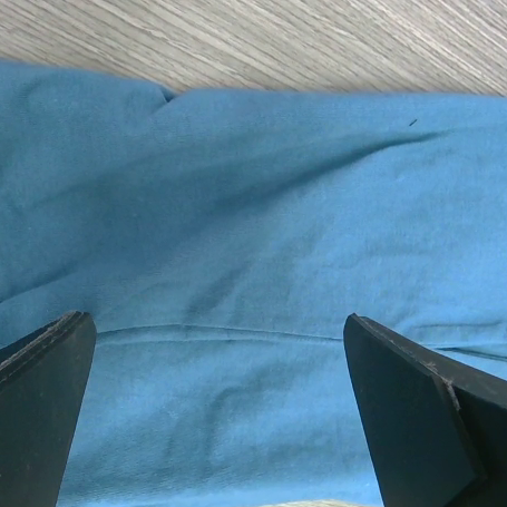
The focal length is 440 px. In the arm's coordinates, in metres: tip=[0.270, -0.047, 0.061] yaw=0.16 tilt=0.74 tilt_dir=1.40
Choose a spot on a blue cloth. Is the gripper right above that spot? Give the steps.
Blue cloth: at (221, 223)
Where the gripper would land: (192, 295)
Error right in the image ≈ 0.013 m
Error up in the image ≈ 0.030 m
Image right, in the arm's axes = (cos(yaw), sin(yaw)) = (cos(0.16), sin(0.16)) = (0.987, 0.159)
Image up, in the arm's axes = (-sin(yaw), cos(yaw)) = (-0.159, 0.987)
Move = error right × image right + error up × image up = 0.013 × (0.987, 0.159) + 0.030 × (-0.159, 0.987) = (0.008, 0.032) m
Goal = tip + move = (0.270, -0.047) + (0.008, 0.032) = (0.278, -0.015) m
Distance to move = √(0.008² + 0.032²) = 0.033 m
Lined up (within 0.02 m)? 0.033 ≥ 0.02, so no
